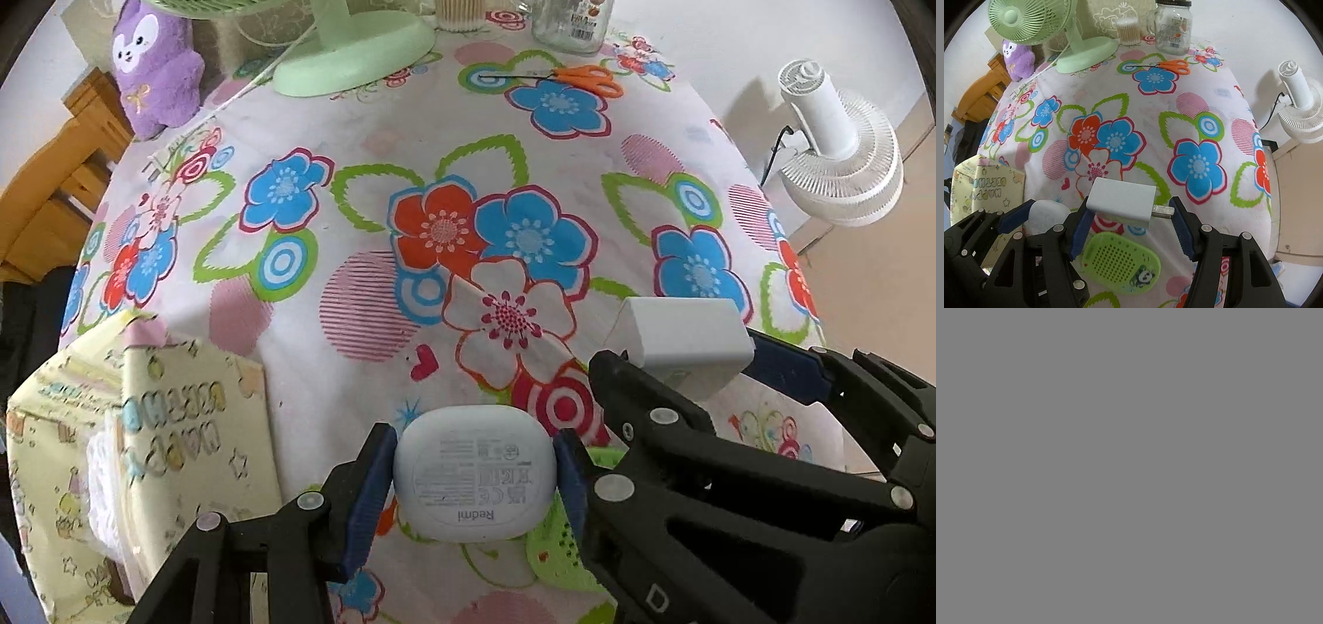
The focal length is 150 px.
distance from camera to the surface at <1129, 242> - 5.7 inches
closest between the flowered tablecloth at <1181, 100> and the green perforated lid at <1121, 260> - the green perforated lid
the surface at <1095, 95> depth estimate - 9.2 inches
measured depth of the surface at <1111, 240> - 5.8 inches
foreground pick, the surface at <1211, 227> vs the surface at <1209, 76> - the surface at <1211, 227>
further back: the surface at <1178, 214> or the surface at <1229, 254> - the surface at <1178, 214>
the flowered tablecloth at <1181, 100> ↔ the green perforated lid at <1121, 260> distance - 9.4 inches
